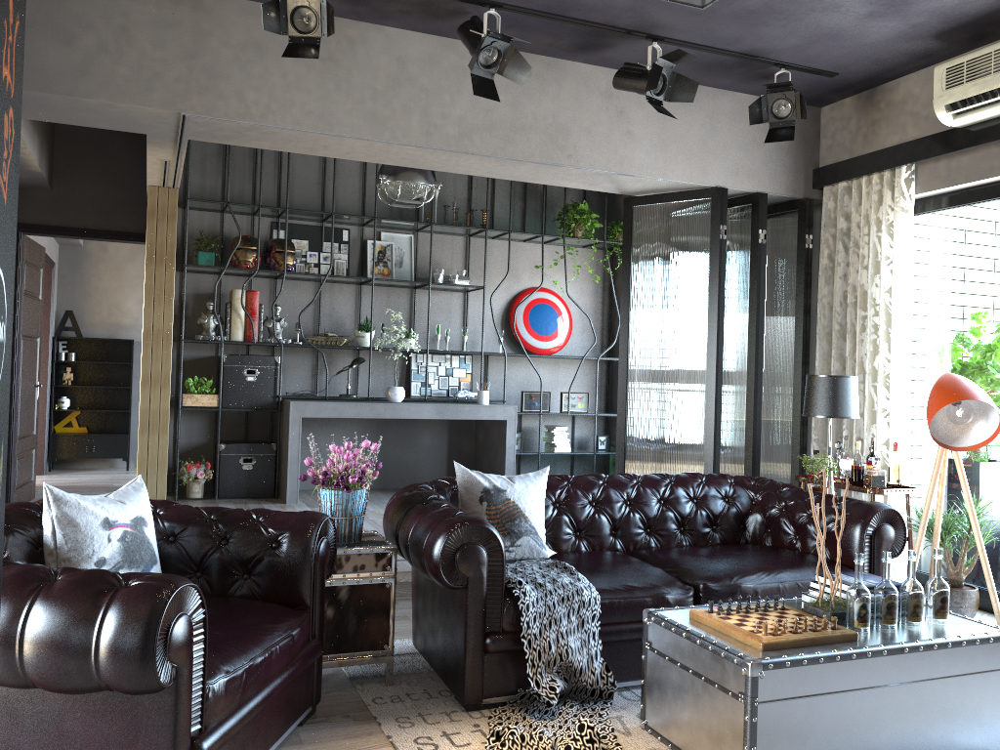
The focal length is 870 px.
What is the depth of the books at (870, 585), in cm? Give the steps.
Opposite edges: (808, 591), (899, 589)
Real span ≈ 37.2 cm
Apparent span = √((899 − 808)² + (591 − 589)²) = 91 px
Depth = focal length × real span / apparent span = 870 × 37.2 / 91 = 355.6 cm
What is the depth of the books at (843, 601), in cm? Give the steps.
Opposite edges: (802, 605), (899, 599)
Real span ≈ 39.8 cm
Apparent span = √((899 − 802)² + (605 − 599)²) = 97 px
Depth = focal length × real span / apparent span = 870 × 39.8 / 97 = 357.0 cm
